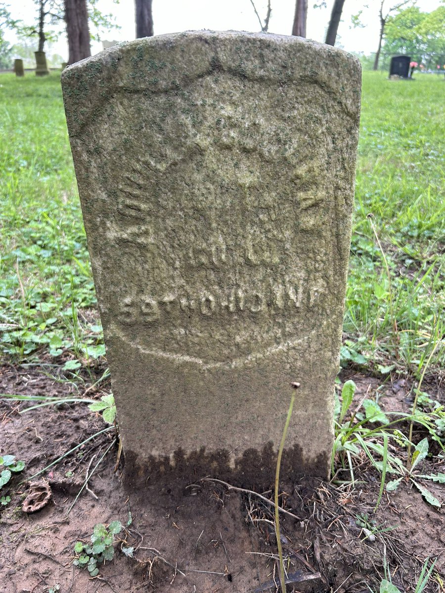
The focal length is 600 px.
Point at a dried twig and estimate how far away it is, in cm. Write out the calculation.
Position in the image: (254, 494)
Edges: (202, 478), (302, 519)
Apparent size = sqrt((302 - 202)^2 + (519 - 478)^2) = 108 px
True size: about 12.0 cm
Distance = focal length * true size / apparent size = 600 * 12.0 / 108 = 66.7 cm
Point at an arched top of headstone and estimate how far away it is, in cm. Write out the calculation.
Position in the image: (211, 61)
Edges: (65, 70), (359, 63)
Apparent size = sqrt((359 - 65)^2 + (70 - 63)^2) = 294 px
True size: about 25.6 cm
Distance = focal length * true size / apparent size = 600 * 25.6 / 294 = 52.2 cm
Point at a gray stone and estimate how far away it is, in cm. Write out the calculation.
Position in the image: (218, 244)
Edges: (211, 34), (229, 479)
Apparent size = sqrt((229 - 211)^2 + (479 - 34)^2) = 445 px
True size: about 42.9 cm
Distance = focal length * true size / apparent size = 600 * 42.9 / 445 = 57.8 cm
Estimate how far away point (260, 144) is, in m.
0.55
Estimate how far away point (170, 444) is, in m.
0.66
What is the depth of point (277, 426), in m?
0.66
